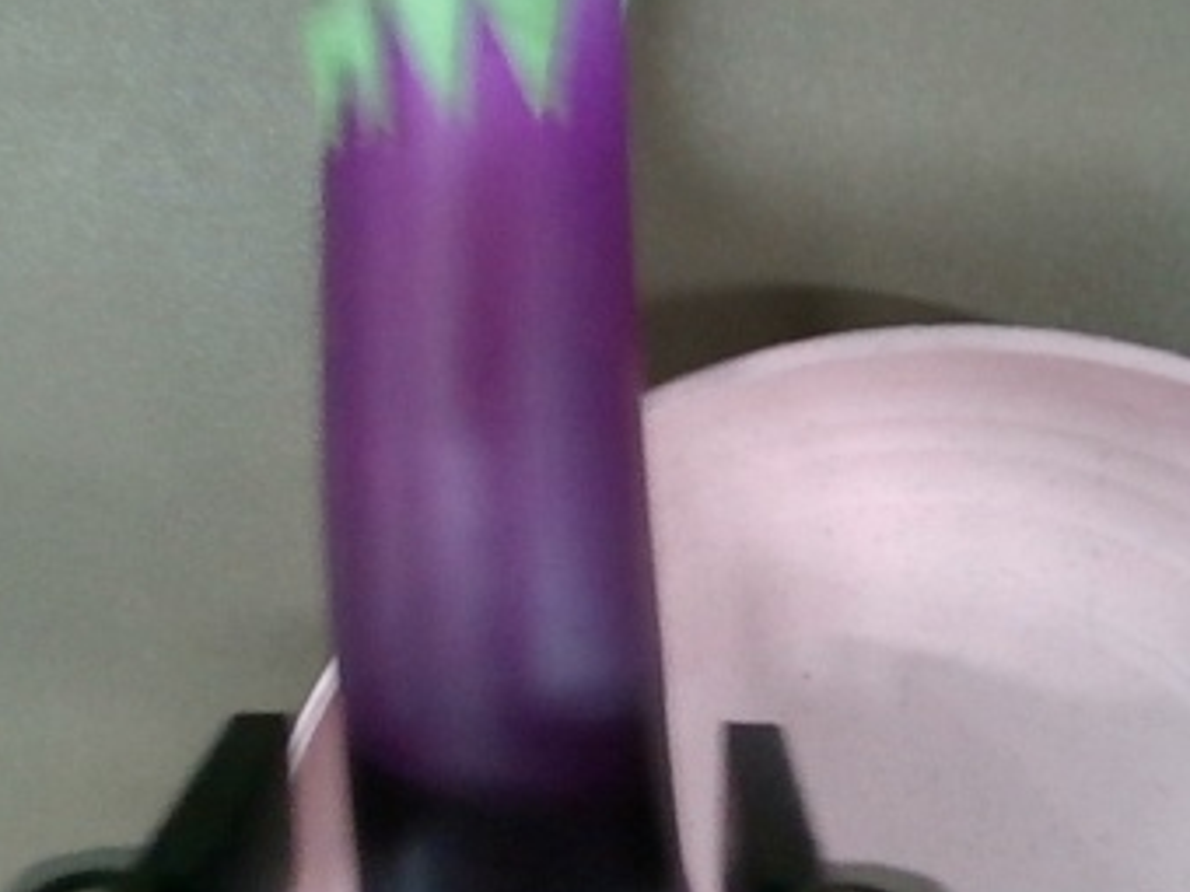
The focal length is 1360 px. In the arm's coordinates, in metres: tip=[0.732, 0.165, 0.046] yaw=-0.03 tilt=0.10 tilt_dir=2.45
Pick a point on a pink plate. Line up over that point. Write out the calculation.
Pink plate: pixel (1111, 638)
Going straight down, the gripper lands at: (503, 842)
Error right in the image ≈ 0.083 m
Error up in the image ≈ 0.016 m
Image right, in the arm's axes = (cos(yaw), sin(yaw)) = (cos(-0.03), sin(-0.03)) = (1.000, -0.030)
Image up, in the arm's axes = (-sin(yaw), cos(yaw)) = (0.030, 1.000)
Move = error right × image right + error up × image up = 0.083 × (1.000, -0.030) + 0.016 × (0.030, 1.000) = (0.083, 0.014) m
Goal = tip + move = (0.732, 0.165) + (0.083, 0.014) = (0.815, 0.179) m
Length of the move = √(0.083² + 0.014²) = 0.084 m
Already lined up (within 0.02 m)? 0.084 ≥ 0.02, so no
